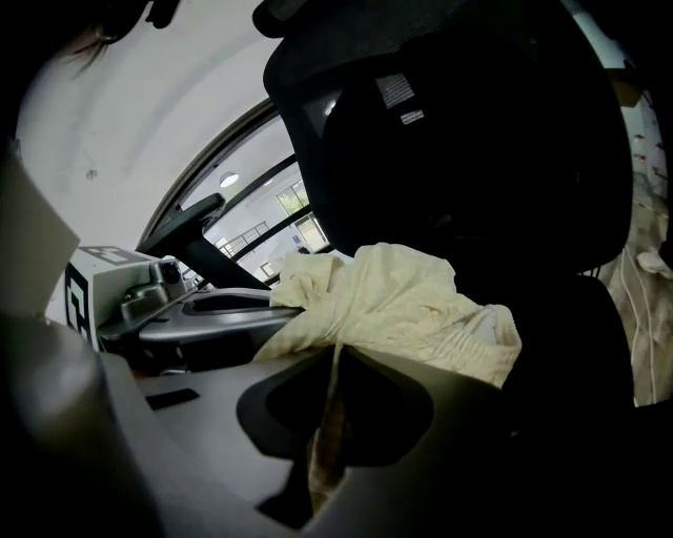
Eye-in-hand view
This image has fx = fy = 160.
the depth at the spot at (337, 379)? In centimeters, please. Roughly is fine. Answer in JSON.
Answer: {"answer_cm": 10}
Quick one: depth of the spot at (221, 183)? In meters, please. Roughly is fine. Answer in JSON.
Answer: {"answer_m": 2.95}
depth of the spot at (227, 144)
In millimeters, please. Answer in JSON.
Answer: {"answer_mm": 390}
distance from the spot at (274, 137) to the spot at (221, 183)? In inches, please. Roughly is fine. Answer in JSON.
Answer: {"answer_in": 90}
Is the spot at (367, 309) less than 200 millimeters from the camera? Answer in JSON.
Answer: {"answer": true}
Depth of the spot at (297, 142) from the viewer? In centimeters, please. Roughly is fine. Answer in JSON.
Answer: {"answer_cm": 25}
